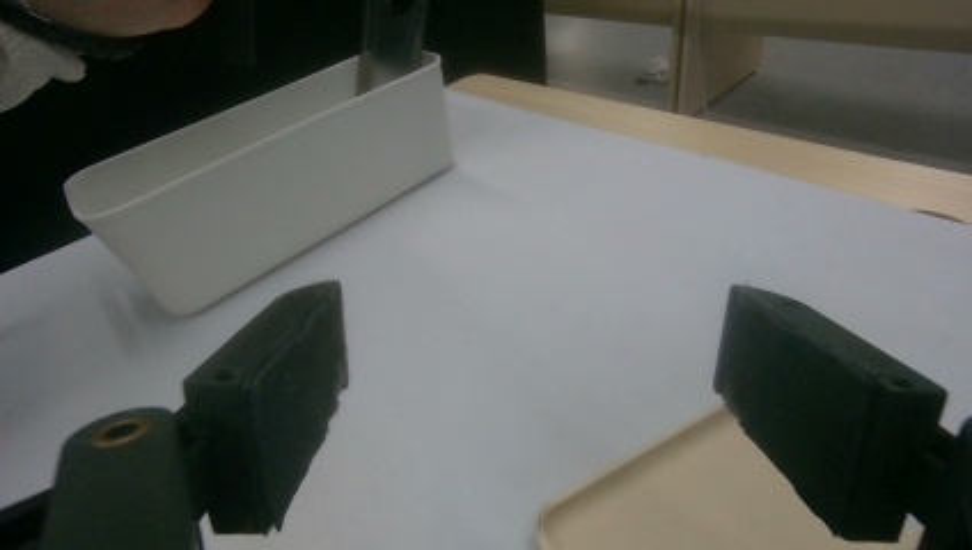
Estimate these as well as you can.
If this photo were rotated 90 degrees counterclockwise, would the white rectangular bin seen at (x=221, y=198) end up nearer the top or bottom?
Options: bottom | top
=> bottom
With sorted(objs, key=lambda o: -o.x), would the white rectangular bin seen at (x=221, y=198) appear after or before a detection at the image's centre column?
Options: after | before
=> after
